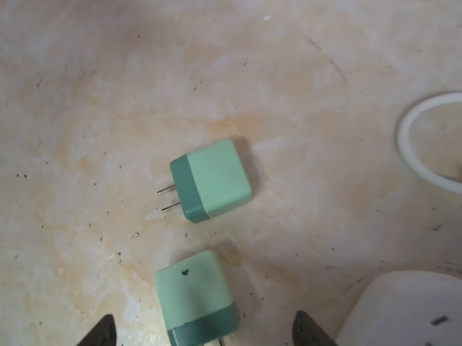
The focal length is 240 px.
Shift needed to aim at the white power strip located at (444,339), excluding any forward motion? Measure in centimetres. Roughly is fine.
right: 11 / down: 1
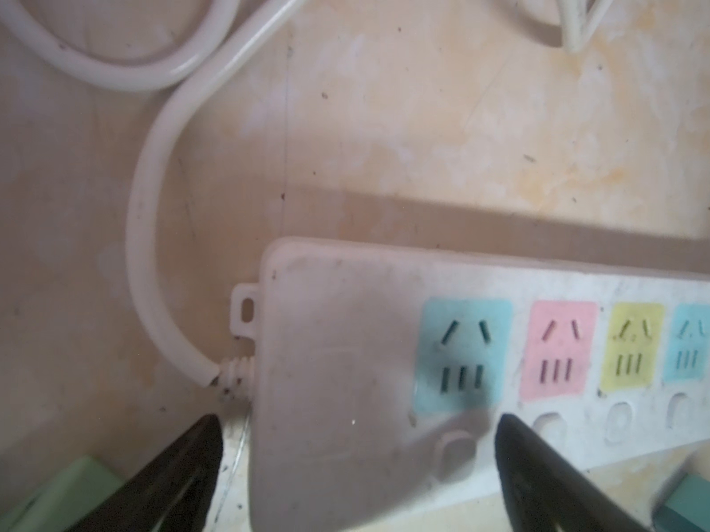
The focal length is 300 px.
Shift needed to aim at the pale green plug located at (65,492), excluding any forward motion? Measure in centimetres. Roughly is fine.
left: 8 / down: 0
